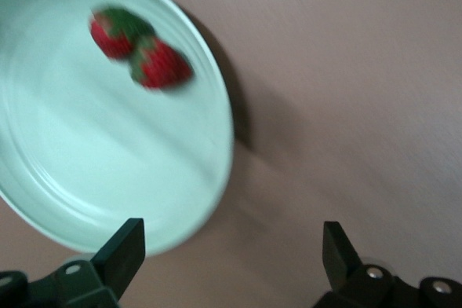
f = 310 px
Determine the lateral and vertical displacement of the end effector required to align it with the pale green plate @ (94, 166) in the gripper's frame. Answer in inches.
left by 4.4 in; up by 0.9 in
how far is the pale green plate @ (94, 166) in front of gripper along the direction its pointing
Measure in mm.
70 mm
